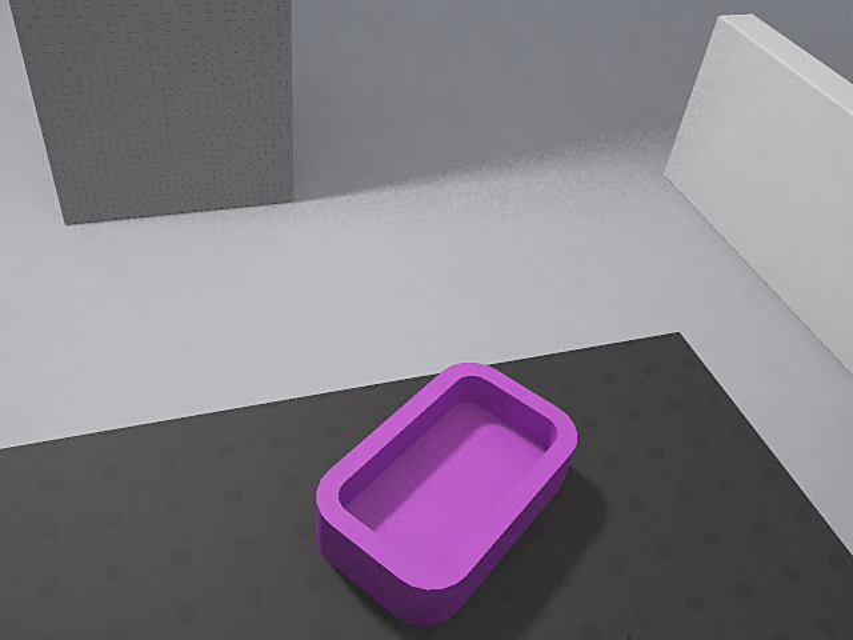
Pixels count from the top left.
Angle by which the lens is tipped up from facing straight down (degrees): 48
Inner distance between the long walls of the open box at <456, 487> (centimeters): 4
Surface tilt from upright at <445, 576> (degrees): 90
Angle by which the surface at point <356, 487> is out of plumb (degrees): 1
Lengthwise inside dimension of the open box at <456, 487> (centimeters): 8
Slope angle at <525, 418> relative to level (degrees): 90
